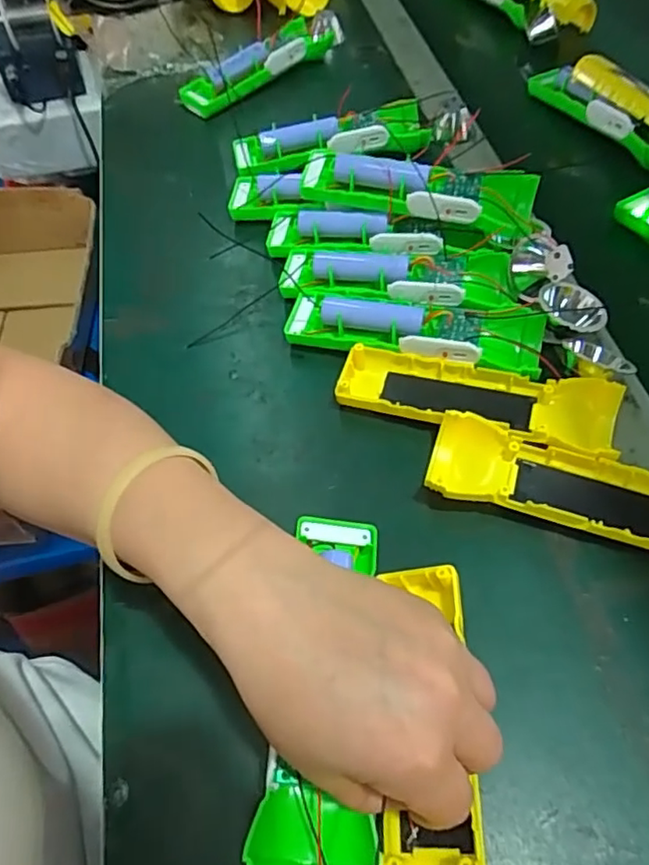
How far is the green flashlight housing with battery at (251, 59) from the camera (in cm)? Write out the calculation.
Edge pixels: (182, 105), (339, 22)
Physical span ≈ 17.7 cm
Apparent span = √((339 − 182)² + (105 − 22)²) = 178 px
Focal length ≈ 600 px
Depth = focal length × physical span ÷ apparent span = 600 × 17.7 ÷ 178 = 59.7 cm
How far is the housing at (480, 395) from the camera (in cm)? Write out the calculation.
Edge pixels: (342, 367), (617, 421)
Physical span ≈ 17.0 cm
Apparent span = √((617 − 342)² + (421 − 367)²) = 280 px
Depth = focal length × physical span ÷ apparent span = 600 × 17.0 ÷ 280 = 36.4 cm
